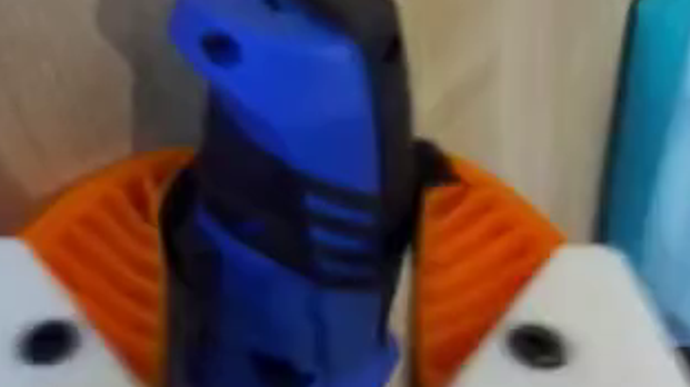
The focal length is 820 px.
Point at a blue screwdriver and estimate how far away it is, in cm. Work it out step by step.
Pixel: (288, 165)
Endpoints: (170, 190), (420, 197)
Size in pixels = √((420 − 170)² + (197 − 190)²) = 250 px
True size ≈ 5.4 cm
Distance from the camera = focal length × true size / size in pixels = 820 × 5.4 / 250 = 17.7 cm
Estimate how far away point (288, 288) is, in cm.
17.2
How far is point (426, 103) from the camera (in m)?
0.270
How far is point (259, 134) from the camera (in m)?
0.164
